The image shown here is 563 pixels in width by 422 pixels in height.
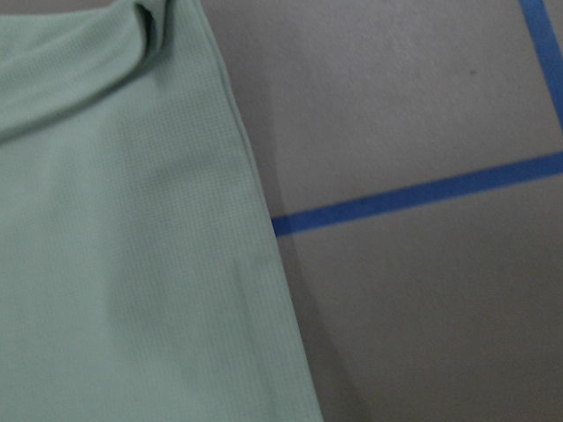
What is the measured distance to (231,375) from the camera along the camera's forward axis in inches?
7.46

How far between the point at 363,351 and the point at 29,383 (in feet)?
0.57

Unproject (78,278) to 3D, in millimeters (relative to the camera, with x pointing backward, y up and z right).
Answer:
(-212, -35, -105)

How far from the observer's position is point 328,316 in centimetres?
19.1

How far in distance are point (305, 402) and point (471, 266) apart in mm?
95

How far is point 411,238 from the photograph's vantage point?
18.9 centimetres

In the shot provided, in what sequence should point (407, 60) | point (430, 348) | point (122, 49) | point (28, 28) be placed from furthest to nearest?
point (28, 28)
point (122, 49)
point (407, 60)
point (430, 348)

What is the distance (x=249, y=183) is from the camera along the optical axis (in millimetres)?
203

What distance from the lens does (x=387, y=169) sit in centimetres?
19.6

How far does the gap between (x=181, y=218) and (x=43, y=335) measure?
0.318 feet

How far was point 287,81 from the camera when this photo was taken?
212mm

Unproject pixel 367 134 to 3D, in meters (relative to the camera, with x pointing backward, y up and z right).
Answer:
(-0.200, 0.037, 0.042)

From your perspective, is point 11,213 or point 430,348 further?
point 11,213

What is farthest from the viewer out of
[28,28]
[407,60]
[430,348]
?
[28,28]

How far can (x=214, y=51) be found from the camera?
0.702 ft

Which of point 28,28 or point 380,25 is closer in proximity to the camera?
point 380,25

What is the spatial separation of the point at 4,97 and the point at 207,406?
8.38 inches

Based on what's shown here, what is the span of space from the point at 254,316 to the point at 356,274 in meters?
0.05

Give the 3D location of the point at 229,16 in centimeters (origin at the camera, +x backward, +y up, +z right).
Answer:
(-22.4, 10.7, -2.9)

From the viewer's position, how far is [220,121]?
208 mm

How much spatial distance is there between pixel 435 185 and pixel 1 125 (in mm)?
246

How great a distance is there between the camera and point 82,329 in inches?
8.21
